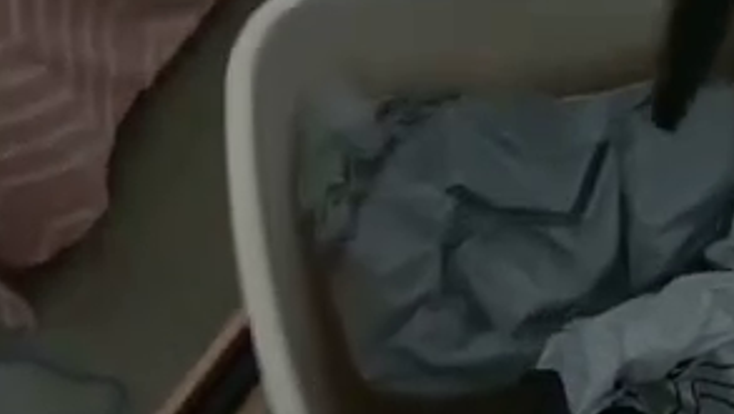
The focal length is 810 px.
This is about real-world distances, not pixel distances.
[request] Please estimate how far the point at column 161, row 209 lies from the point at column 139, row 33. A rough figure will do. Reply in plain English.
[reply] approx 25 centimetres
[request] For this image, determine the depth of the point at column 58, row 104. A rough figure will do. Reply in plain English.
[reply] 111 centimetres.
[request] What is the depth value of the point at column 544, row 18? A rough figure will do. Reply in plain English.
[reply] Roughly 19 centimetres.
